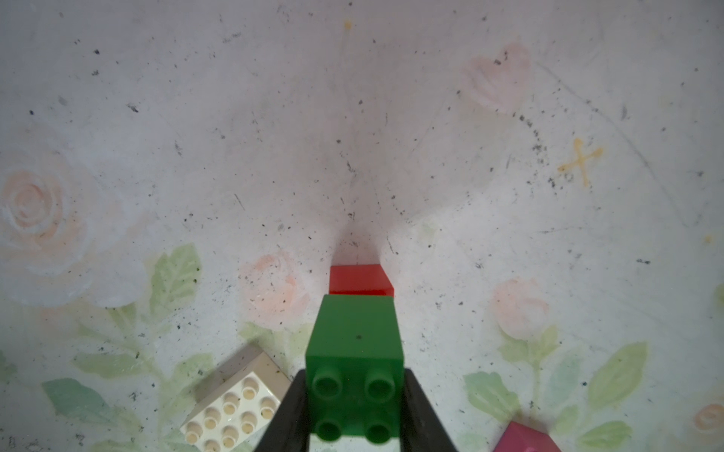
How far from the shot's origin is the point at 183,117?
0.473ft

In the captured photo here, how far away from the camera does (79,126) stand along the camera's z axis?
0.145 meters

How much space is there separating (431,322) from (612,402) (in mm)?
143

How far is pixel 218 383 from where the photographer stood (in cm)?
17.6

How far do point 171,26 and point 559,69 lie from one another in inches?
8.36

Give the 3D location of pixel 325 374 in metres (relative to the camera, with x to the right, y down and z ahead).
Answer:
(-0.009, 0.039, 0.077)

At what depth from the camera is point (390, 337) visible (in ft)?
0.292

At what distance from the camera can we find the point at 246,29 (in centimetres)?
13.6

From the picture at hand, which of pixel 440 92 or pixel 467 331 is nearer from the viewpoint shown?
pixel 440 92

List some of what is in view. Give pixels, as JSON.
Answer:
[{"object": "small red brick", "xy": [361, 279]}]

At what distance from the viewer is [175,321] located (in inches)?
6.58

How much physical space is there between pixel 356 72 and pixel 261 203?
89mm

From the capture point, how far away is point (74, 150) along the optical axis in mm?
148

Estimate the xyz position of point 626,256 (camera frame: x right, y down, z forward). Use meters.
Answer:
(0.169, 0.012, 0.158)

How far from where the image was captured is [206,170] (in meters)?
0.149

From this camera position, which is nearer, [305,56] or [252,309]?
[305,56]

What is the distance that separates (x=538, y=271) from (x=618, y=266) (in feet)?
0.164
